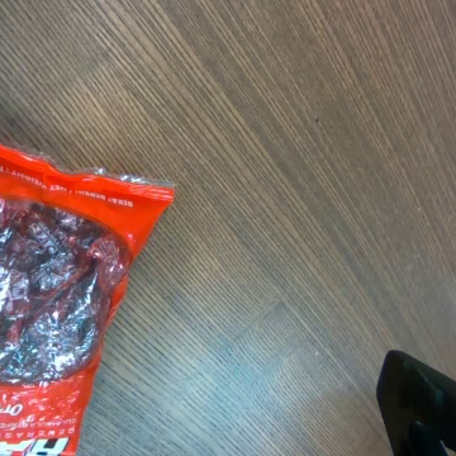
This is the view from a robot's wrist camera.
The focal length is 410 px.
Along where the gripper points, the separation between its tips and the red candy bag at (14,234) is 6.6 cm.
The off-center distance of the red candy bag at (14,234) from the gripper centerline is 5.9 cm left.
